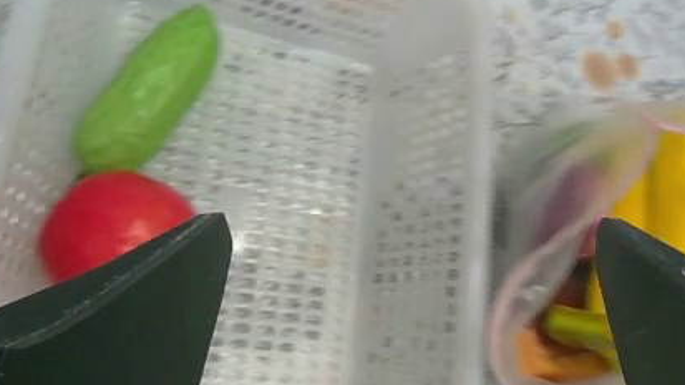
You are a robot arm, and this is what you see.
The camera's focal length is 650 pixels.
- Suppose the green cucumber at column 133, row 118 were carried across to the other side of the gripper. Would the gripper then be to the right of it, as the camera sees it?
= no
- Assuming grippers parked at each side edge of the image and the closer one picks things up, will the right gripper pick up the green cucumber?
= no
